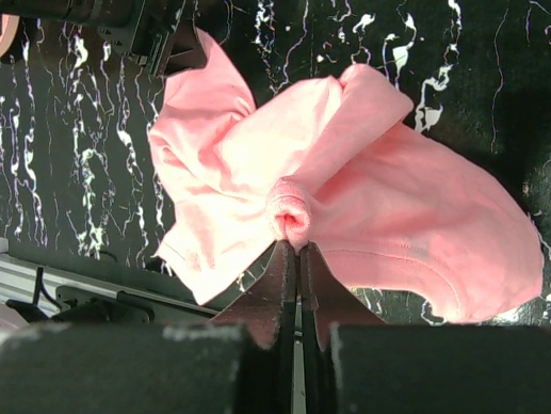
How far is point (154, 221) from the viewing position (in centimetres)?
55.1

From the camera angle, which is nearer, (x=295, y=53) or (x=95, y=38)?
(x=295, y=53)

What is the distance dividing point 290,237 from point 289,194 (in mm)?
14

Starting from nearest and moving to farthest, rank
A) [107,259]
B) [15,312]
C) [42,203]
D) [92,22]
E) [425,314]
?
[92,22], [425,314], [15,312], [107,259], [42,203]

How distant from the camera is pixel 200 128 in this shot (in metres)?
0.45

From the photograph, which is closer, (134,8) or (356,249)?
(356,249)

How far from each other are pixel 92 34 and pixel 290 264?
56.4 cm

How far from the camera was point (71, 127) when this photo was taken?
61.0 centimetres

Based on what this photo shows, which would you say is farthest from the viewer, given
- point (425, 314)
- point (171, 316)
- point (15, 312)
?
point (171, 316)

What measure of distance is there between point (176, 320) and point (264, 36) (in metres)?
0.36

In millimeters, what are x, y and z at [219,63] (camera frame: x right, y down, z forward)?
(-61, -156, 455)

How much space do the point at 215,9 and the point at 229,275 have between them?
296 millimetres

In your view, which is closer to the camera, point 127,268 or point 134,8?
point 134,8

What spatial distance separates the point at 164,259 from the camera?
1.764 feet

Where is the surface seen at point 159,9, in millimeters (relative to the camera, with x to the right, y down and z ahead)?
(-102, -173, 367)

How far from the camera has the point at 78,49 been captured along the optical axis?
58.1 centimetres

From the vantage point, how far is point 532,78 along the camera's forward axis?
31.5 cm

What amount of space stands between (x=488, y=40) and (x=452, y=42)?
0.03 meters

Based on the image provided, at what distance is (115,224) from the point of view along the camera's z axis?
589 mm

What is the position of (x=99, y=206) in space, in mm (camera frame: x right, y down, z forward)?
(-246, -1, 601)

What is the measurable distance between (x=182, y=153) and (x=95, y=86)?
21.2 cm

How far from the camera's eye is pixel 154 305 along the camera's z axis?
0.57 m

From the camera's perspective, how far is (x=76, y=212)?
2.067ft
